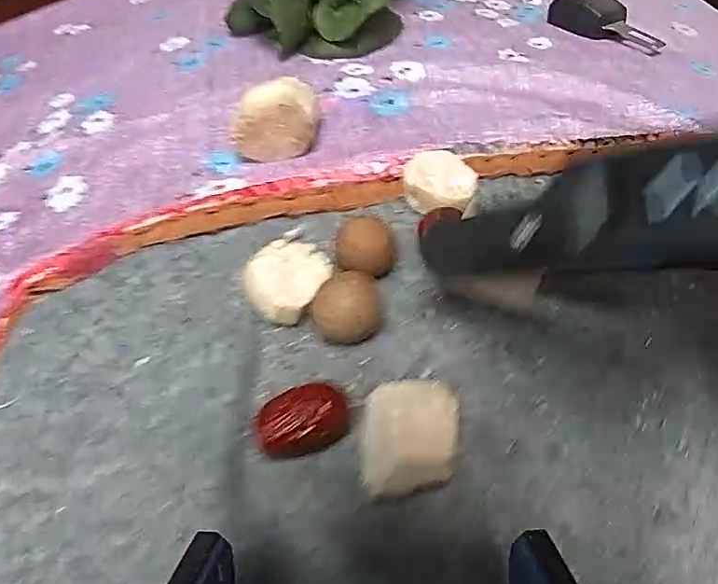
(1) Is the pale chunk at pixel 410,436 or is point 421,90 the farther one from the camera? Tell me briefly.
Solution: Point 421,90 is the farther one.
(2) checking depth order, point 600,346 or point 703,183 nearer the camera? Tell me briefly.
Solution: That would be point 703,183.
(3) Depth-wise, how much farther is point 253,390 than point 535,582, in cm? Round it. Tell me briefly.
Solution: Point 253,390 is farther by 8 cm.
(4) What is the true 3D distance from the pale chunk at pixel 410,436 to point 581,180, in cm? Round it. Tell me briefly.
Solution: Roughly 7 cm.
